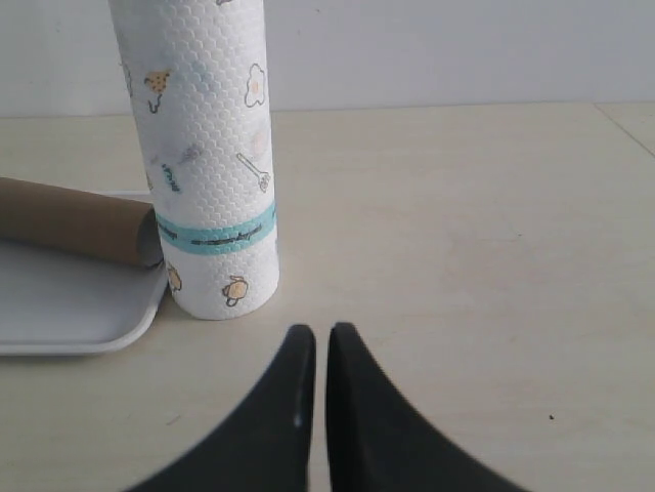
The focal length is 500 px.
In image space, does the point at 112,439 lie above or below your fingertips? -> below
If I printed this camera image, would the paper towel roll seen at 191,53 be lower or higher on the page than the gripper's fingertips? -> higher
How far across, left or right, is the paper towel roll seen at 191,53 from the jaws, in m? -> 0.07 meters left
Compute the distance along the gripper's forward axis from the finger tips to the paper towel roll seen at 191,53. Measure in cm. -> 18 centimeters
